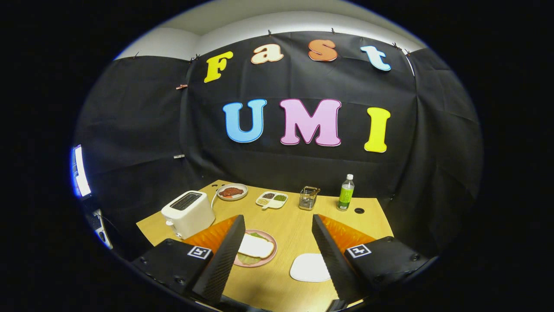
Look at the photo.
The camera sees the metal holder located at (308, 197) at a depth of 26.4 inches.
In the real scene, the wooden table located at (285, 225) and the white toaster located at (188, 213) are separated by 15.7 inches, point to point.
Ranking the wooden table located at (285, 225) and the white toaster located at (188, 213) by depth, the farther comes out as the wooden table.
